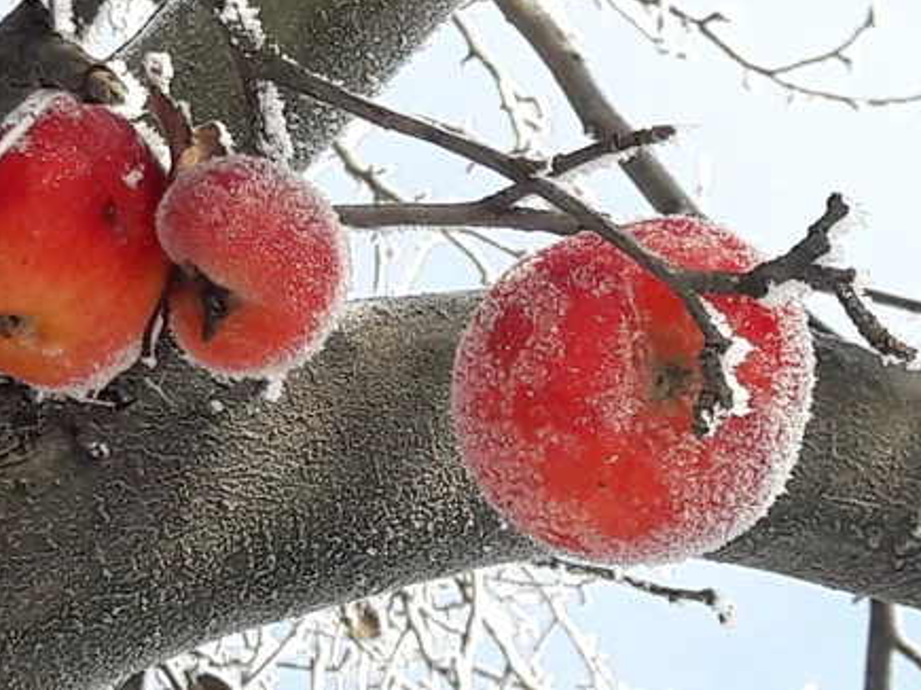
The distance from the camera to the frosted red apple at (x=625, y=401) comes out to thirty-seven centimetres.
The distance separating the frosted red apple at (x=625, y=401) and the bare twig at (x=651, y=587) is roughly twenty centimetres.
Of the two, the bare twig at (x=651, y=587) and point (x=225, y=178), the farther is the bare twig at (x=651, y=587).
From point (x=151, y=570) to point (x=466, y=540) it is nine centimetres.
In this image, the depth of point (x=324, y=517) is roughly fifty centimetres.
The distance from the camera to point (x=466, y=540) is fifty-three centimetres.
